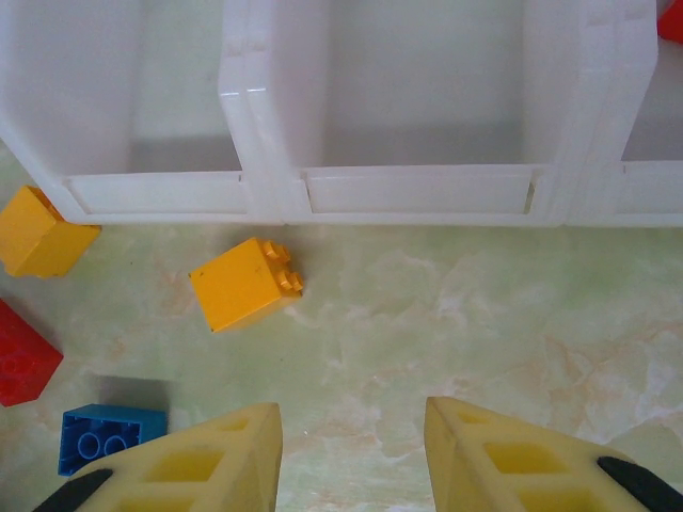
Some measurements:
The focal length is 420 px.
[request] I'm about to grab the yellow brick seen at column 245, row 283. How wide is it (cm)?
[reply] 3.4 cm
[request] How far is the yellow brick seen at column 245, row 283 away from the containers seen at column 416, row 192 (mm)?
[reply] 87 mm
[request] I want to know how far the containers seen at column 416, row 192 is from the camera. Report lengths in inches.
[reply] 6.7 in
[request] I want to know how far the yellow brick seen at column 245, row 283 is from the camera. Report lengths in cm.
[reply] 19.2 cm
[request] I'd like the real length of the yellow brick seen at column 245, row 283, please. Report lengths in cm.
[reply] 4.8 cm
